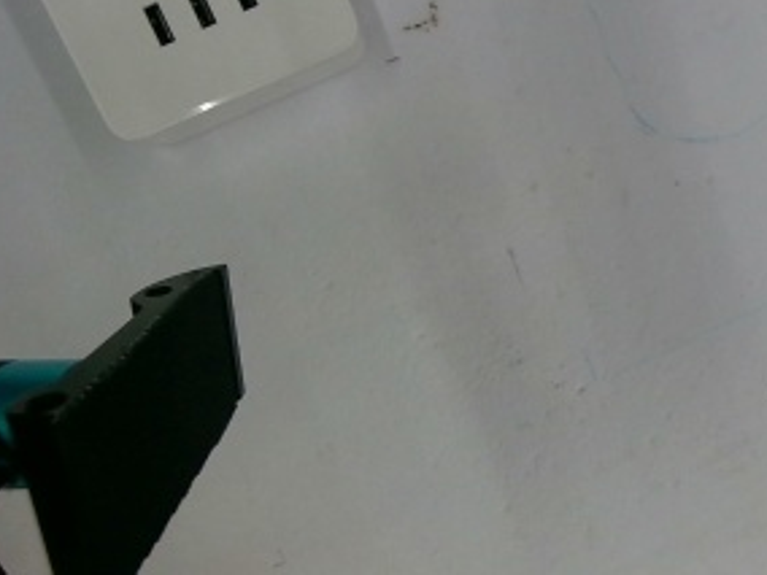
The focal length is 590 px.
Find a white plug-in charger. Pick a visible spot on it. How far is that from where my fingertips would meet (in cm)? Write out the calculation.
Where the fingertips would meet: at (494, 284), depth ≈ 11.2 cm
White plug-in charger: at (203, 14), depth ≈ 18.0 cm
Ahead = object depth - fingertip depth = 18.0 - 11.2 = 6.8 cm
Right of the fingertips ≈ -8.4 cm
Down from the fingertips ≈ -7.9 cm
Distance = √(ahead² + right² + down²) = √(6.8² + (-8.4)² + (-7.9)²) = 13.4 cm
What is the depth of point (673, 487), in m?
0.247
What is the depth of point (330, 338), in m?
0.227
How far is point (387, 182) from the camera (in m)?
0.220
